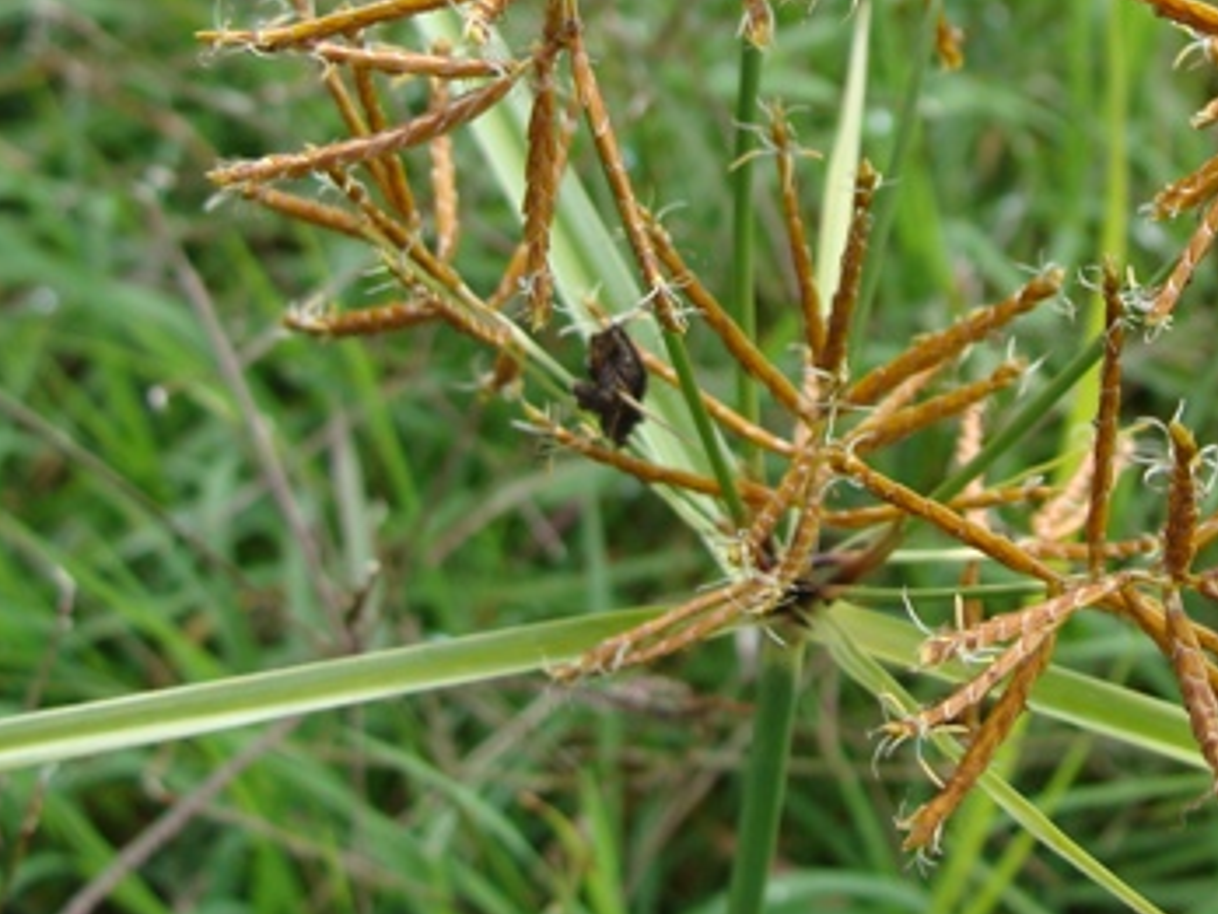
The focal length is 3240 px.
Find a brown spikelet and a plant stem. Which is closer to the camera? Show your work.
Brown spikelet: at (362, 145), depth ~ 15.9 cm
Plant stem: at (743, 211), depth ~ 18.2 cm
Compare the depths: 15.9 < 18.2
Closer: brown spikelet
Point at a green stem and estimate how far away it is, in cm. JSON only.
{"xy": [908, 110], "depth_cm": 19.3}
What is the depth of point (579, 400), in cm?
18.3
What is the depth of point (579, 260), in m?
0.20
